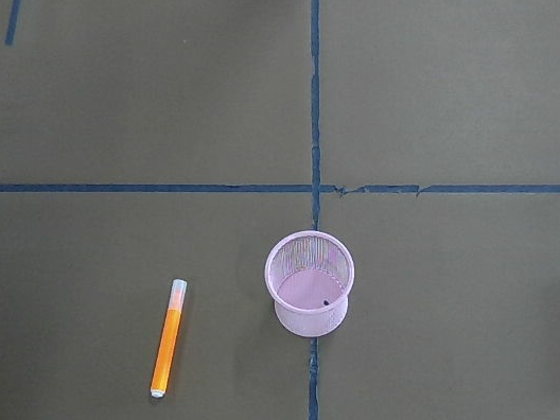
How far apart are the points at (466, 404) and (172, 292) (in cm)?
35.2
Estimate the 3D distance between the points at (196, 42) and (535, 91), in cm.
44.4
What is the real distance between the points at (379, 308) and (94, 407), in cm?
33.1
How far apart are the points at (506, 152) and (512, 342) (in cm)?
24.8
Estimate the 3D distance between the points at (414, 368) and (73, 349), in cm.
37.8
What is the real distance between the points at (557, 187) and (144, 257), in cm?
50.0
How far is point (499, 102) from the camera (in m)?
0.942
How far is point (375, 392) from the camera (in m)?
0.808
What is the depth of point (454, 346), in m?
0.828
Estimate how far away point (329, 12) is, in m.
0.988
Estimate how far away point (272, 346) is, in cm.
82.5
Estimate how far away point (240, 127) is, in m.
0.931
